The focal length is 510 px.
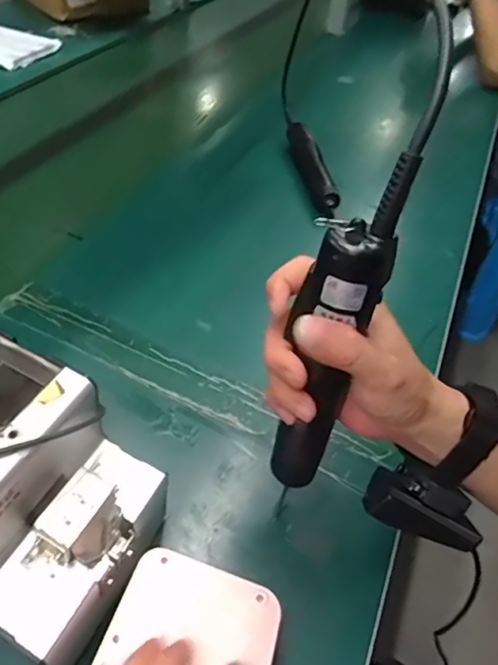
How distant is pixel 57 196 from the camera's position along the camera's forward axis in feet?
2.522

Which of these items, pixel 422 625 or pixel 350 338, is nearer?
pixel 350 338

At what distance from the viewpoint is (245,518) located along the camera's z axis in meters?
0.423

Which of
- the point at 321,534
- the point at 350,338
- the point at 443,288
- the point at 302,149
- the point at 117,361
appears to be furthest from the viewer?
the point at 443,288

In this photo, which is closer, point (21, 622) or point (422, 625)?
point (21, 622)

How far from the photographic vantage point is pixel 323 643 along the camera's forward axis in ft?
1.228

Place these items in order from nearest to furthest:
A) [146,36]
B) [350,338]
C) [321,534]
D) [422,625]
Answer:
[350,338], [321,534], [422,625], [146,36]

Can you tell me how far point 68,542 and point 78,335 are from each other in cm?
26.4

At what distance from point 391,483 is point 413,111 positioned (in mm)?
1511

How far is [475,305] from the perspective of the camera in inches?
61.79

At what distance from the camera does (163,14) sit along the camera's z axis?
4.276ft

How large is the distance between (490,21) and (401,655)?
1213 millimetres

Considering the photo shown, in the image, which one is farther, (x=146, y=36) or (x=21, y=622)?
(x=146, y=36)

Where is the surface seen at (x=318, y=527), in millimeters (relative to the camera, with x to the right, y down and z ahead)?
(56, 156, 428)

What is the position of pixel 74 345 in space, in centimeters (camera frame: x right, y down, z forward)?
(-17.7, 1.3, 51.5)

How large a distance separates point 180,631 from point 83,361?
268 millimetres

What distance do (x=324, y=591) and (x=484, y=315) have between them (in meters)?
1.381

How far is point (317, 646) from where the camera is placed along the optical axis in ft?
1.226

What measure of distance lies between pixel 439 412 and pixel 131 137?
58.5cm

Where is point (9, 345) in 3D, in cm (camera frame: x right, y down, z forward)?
(-15.7, 0.9, 33.0)

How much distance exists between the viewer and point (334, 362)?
268 millimetres

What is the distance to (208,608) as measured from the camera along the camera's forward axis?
0.333 metres

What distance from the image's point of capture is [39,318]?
0.530 metres
